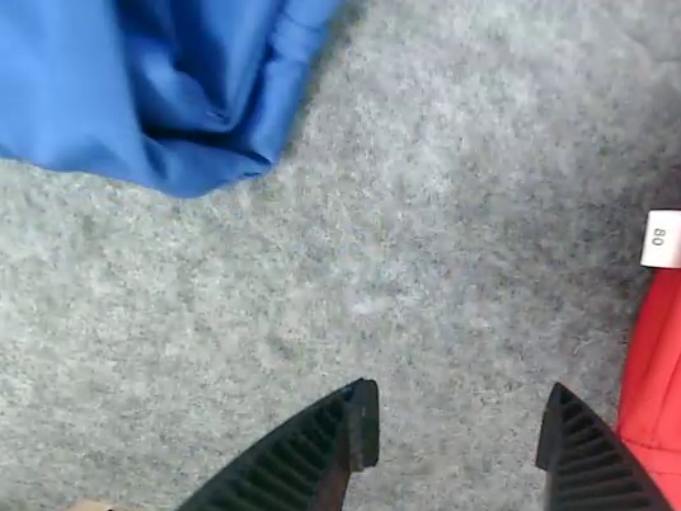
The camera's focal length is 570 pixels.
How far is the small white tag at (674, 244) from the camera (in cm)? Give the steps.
True size ≈ 1.5 cm
Edge pixels: (672, 268), (678, 210)
Size in pixels = √((678 − 672)² + (268 − 210)²) = 58 px
Depth = focal length × true size / size in pixels = 570 × 1.5 / 58 = 14.7 cm
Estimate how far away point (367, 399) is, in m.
0.125
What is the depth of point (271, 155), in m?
0.147
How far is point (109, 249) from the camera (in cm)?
16.4
